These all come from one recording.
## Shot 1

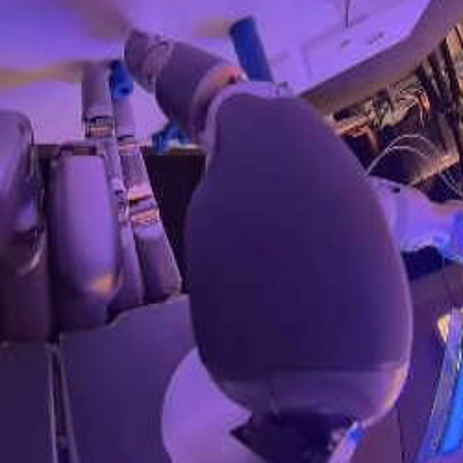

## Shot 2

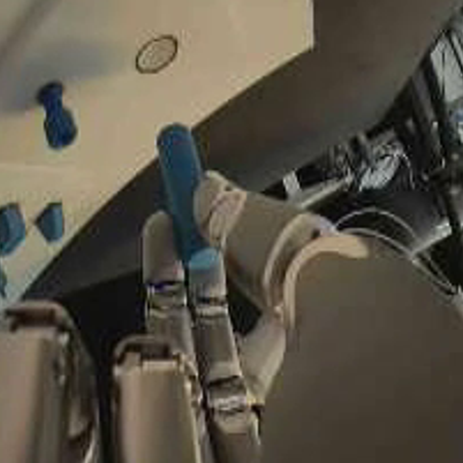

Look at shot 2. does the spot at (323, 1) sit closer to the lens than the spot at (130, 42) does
no
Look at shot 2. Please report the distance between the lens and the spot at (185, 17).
13.8 cm
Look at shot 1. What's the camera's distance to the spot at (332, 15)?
15.5 cm
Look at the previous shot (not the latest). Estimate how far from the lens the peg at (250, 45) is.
11.5 cm
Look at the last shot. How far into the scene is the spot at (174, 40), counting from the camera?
14.6 cm
